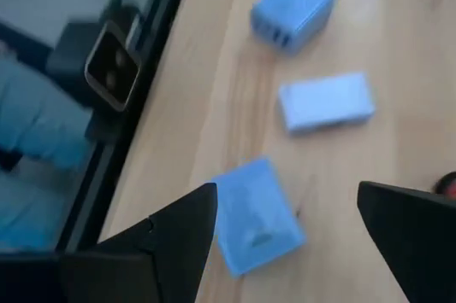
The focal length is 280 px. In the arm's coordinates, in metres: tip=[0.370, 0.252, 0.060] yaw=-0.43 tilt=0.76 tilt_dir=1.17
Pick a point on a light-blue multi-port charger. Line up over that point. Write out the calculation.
Light-blue multi-port charger: at (291, 17)
Spot straight below the gripper: (286, 215)
Error right in the picture ≈ 0.007 m
Error up in the picture ≈ 0.147 m
Picture right, in the arm's axes = (cos(yaw), sin(yaw)) = (cos(-0.43), sin(-0.43)) = (0.909, -0.417)
Picture up, in the arm's axes = (-sin(yaw), cos(yaw)) = (0.417, 0.909)
Move = error right × picture right + error up × picture up = 0.007 × (0.909, -0.417) + 0.147 × (0.417, 0.909) = (0.068, 0.131) m
Target = tip + move = (0.370, 0.252) + (0.068, 0.131) = (0.438, 0.383) m
Length of the move = √(0.068² + 0.131²) = 0.148 m
Lined up before moving (within 0.02 m)? 0.148 ≥ 0.02, so no
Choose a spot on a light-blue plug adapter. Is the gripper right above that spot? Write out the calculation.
Light-blue plug adapter: at (253, 217)
Spot straight below the gripper: (286, 215)
Error right in the picture ≈ -0.018 m
Error up in the picture ≈ -0.001 m
Picture right, in the arm's axes = (cos(yaw), sin(yaw)) = (cos(-0.43), sin(-0.43)) = (0.909, -0.417)
Picture up, in the arm's axes = (-sin(yaw), cos(yaw)) = (0.417, 0.909)
Move = error right × picture right + error up × picture up = -0.018 × (0.909, -0.417) + (-0.001) × (0.417, 0.909) = (-0.017, 0.007) m
Target = tip + move = (0.370, 0.252) + (-0.017, 0.007) = (0.353, 0.259) m
Length of the move = √((-0.017)² + 0.007²) = 0.018 m
Lined up (within 0.02 m)? 0.018 < 0.02, so yes
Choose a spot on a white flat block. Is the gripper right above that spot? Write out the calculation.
White flat block: at (326, 101)
Spot straight below the gripper: (286, 215)
Error right in the picture ≈ 0.030 m
Error up in the picture ≈ 0.080 m
Picture right, in the arm's axes = (cos(yaw), sin(yaw)) = (cos(-0.43), sin(-0.43)) = (0.909, -0.417)
Picture up, in the arm's axes = (-sin(yaw), cos(yaw)) = (0.417, 0.909)
Move = error right × picture right + error up × picture up = 0.030 × (0.909, -0.417) + 0.080 × (0.417, 0.909) = (0.061, 0.060) m
Target = tip + move = (0.370, 0.252) + (0.061, 0.060) = (0.431, 0.312) m
Length of the move = √(0.061² + 0.060²) = 0.086 m
Lined up (within 0.02 m)? 0.086 ≥ 0.02, so no
